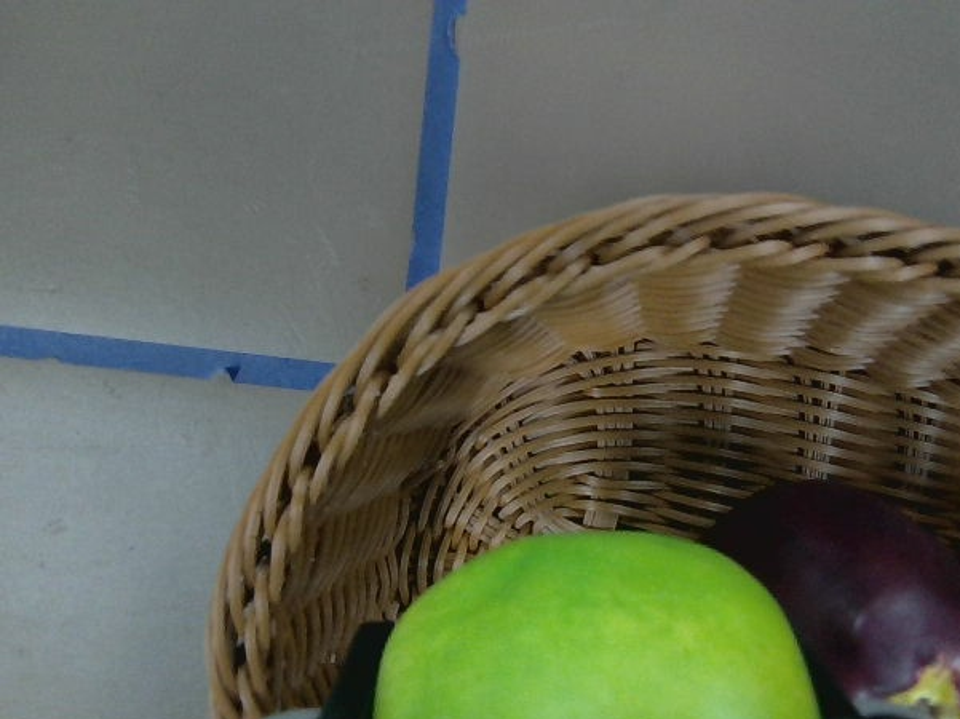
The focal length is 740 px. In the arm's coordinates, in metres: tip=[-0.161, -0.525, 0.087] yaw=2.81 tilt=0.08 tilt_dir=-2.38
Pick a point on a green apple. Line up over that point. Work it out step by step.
Green apple: at (599, 655)
Going straight down, the gripper lands at: (569, 650)
Offset right in the picture: about 0.002 m
Offset up in the picture: about 0.012 m
Picture right, in the arm's axes = (cos(yaw), sin(yaw)) = (cos(2.81), sin(2.81)) = (-0.946, 0.326)
Picture up, in the arm's axes = (-sin(yaw), cos(yaw)) = (-0.326, -0.946)
Move = offset right * picture right + offset up * picture up = 0.002 * (-0.946, 0.326) + 0.012 * (-0.326, -0.946) = (-0.006, -0.011) m
New position = tip + move = (-0.161, -0.525) + (-0.006, -0.011) = (-0.167, -0.536) m
Length of the move = sqrt((-0.006)^2 + (-0.011)^2) = 0.013 m
Already lined up (within 0.02 m)? 0.013 < 0.02, so yes
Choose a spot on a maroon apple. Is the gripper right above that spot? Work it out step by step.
Maroon apple: at (871, 599)
Going straight down, the gripper lands at: (569, 650)
Offset right in the picture: about 0.071 m
Offset up in the picture: about 0.004 m
Picture right, in the arm's axes = (cos(yaw), sin(yaw)) = (cos(2.81), sin(2.81)) = (-0.946, 0.326)
Picture up, in the arm's axes = (-sin(yaw), cos(yaw)) = (-0.326, -0.946)
Move = offset right * picture right + offset up * picture up = 0.071 * (-0.946, 0.326) + 0.004 * (-0.326, -0.946) = (-0.068, 0.019) m
New position = tip + move = (-0.161, -0.525) + (-0.068, 0.019) = (-0.229, -0.506) m
Length of the move = sqrt((-0.068)^2 + 0.019^2) = 0.071 m
Lined up (within 0.02 m)? 0.071 >= 0.02, so no
